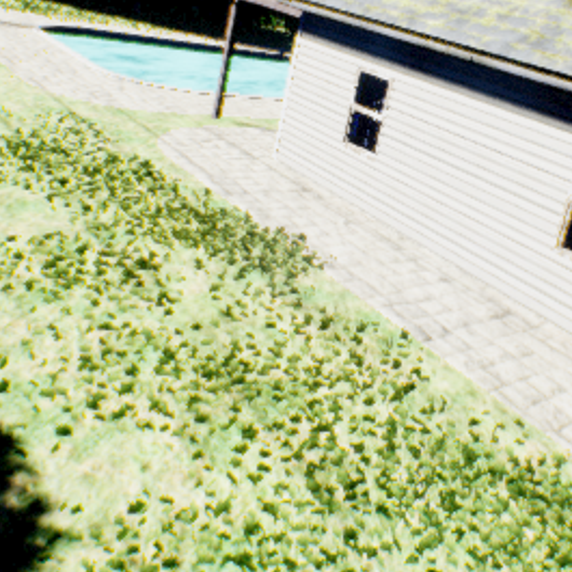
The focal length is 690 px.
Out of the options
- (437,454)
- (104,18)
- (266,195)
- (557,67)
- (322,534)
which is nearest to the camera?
(322,534)

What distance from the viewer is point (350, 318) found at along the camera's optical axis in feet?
29.0

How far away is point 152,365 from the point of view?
23.9ft

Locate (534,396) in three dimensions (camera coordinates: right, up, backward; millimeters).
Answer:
(2827, -1226, -7844)

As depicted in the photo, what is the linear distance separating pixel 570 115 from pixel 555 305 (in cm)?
271

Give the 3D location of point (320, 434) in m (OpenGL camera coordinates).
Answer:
(0.37, -1.30, -6.70)

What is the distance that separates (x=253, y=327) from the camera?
8.27 meters

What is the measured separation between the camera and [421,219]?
11524mm

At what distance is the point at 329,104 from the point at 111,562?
9779 millimetres

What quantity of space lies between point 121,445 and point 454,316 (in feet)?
15.8

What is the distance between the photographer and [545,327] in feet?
31.3

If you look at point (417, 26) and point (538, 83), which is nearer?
point (538, 83)

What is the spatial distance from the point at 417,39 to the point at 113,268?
226 inches

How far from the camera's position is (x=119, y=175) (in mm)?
11937

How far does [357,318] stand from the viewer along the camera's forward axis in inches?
349

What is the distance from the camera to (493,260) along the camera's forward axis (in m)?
10.4

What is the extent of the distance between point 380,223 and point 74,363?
258 inches

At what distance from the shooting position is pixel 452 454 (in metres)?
6.66

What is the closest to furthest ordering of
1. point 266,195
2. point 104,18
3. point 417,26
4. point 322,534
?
point 322,534 < point 417,26 < point 266,195 < point 104,18

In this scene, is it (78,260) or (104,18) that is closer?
(78,260)

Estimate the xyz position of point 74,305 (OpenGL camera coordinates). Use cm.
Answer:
(-219, -12, -808)

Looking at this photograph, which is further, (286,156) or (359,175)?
(286,156)

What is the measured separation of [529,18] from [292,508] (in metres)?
7.88
